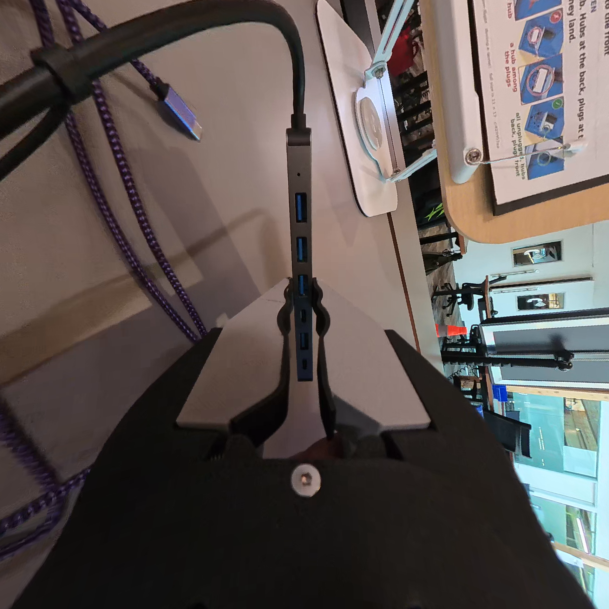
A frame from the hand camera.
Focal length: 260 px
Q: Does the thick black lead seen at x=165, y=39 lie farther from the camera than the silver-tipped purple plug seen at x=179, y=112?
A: nope
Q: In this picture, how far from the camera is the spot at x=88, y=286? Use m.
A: 0.100m, roughly.
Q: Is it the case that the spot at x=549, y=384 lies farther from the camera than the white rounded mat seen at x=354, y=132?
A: yep
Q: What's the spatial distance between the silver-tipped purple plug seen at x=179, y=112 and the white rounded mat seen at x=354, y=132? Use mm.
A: About 245mm.
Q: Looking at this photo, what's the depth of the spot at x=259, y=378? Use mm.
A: Estimated at 76mm.
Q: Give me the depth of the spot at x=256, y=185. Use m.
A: Around 0.177m.
